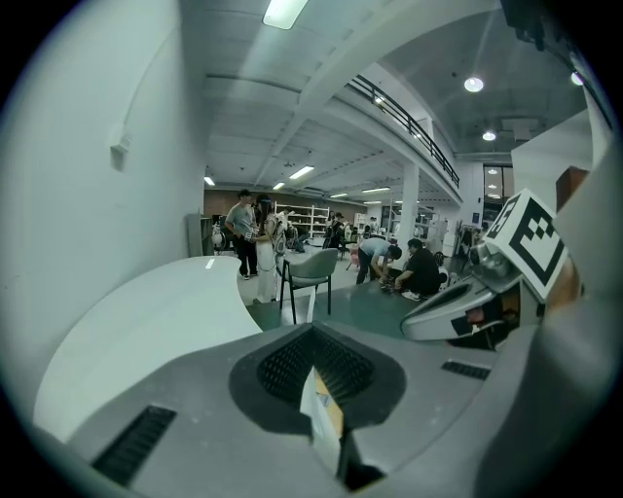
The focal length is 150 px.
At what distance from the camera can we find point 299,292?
211.6 cm

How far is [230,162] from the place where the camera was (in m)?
3.327

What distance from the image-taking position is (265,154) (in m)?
3.025

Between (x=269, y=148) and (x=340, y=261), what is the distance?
353.5 cm

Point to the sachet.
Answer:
(322, 420)

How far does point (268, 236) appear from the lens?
1.797 metres

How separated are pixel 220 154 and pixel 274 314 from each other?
366.4 centimetres

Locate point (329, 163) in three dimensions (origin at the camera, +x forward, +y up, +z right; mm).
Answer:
(3632, 2358, 524)

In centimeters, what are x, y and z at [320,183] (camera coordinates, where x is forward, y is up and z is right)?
(469.3, 227.4, 35.7)

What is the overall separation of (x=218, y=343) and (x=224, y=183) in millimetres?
5899

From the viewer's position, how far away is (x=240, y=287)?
2432 mm

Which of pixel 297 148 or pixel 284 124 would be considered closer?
pixel 284 124

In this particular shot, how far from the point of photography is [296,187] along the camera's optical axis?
4.470 metres

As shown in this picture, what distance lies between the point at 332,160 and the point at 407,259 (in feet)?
9.797

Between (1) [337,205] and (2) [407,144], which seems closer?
(2) [407,144]

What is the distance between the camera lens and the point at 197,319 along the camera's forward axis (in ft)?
1.011

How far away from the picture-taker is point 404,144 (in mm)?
2097

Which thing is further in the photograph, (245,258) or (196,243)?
(245,258)
